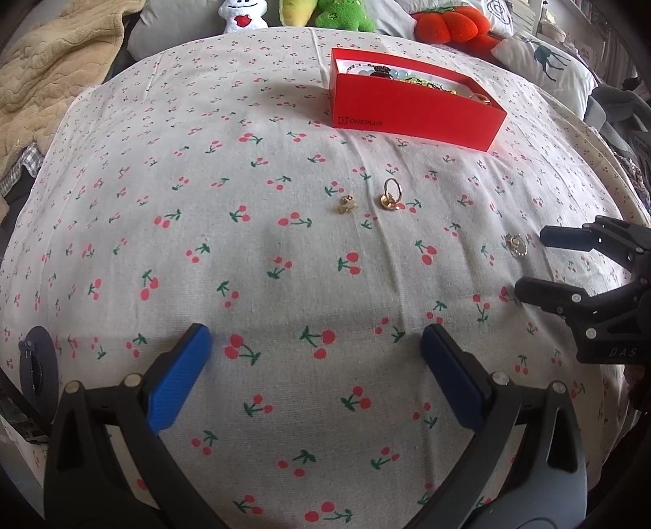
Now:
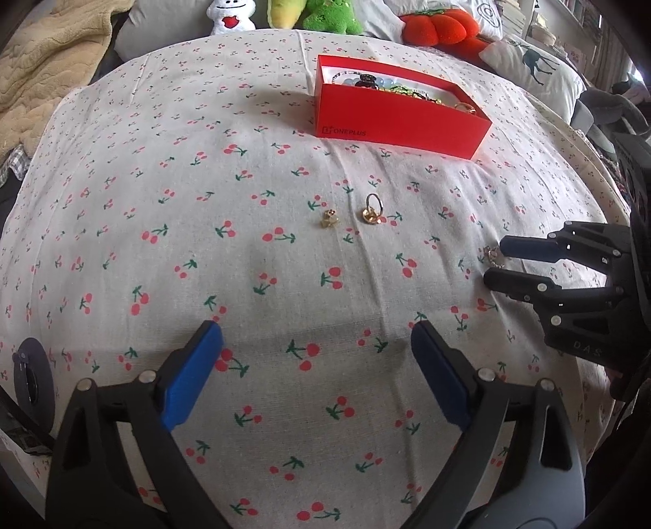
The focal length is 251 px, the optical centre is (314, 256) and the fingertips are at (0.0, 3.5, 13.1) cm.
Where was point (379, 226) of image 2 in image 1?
[397, 212]
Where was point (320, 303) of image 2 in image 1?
[336, 288]
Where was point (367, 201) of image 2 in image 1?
[385, 187]
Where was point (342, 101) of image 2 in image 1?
[357, 90]
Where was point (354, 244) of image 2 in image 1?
[372, 230]
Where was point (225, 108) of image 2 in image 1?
[240, 101]
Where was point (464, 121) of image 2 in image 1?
[479, 112]
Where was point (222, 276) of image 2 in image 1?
[236, 260]
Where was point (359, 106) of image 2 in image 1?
[374, 96]
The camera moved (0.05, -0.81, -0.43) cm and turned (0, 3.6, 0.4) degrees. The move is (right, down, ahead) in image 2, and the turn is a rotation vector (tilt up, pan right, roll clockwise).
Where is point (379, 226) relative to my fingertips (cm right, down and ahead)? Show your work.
Match in image 1: (397, 212)
Lens distortion: small
Corrected for the turn = (397, 212) rotated by (0, -3.6, -0.4) degrees = (380, 212)
Disparity in y = 212 - 226 = -14 px
Pixels from centre = 212 - 256 = -44 px
Depth = (focal length · move down - pixels from centre · move ahead) / disparity = (251 · (-0.81) - (-44) · (-0.43)) / (-14) = (-203.31 - 18.92) / (-14) = -222.23 / (-14) = 15.9 cm
Right of the camera = (x - centre x) · depth / focal length = (379 - 314) · 15.9 / 251 = 4.1 cm
Down from the camera = (y - centre y) · depth / focal length = (226 - 256) · 15.9 / 251 = -1.9 cm
Offset = (right, down, depth) - fingertips = (4.1, -1.9, 15.9) - (0.0, 3.5, 13.1) = (4.1, -5.4, 2.8) cm
Between the fingers? no
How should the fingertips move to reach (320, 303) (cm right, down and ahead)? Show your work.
Match in image 1: (336, 288)
Lens distortion: small
Corrected for the turn = (336, 288) rotated by (0, -3.6, -0.4) degrees = (320, 288)
Disparity in y = 288 - 303 = -15 px
Pixels from centre = 288 - 256 = 32 px
Depth = (focal length · move down - pixels from centre · move ahead) / disparity = (251 · (-0.81) - 32 · (-0.43)) / (-15) = (-203.31 - (-13.76)) / (-15) = -189.55 / (-15) = 12.6 cm
Right of the camera = (x - centre x) · depth / focal length = (320 - 314) · 12.6 / 251 = 0.3 cm
Down from the camera = (y - centre y) · depth / focal length = (303 - 256) · 12.6 / 251 = 2.4 cm
Offset = (right, down, depth) - fingertips = (0.3, 2.4, 12.6) - (0.0, 3.5, 13.1) = (0.3, -1.1, -0.5) cm
Between the fingers? maybe
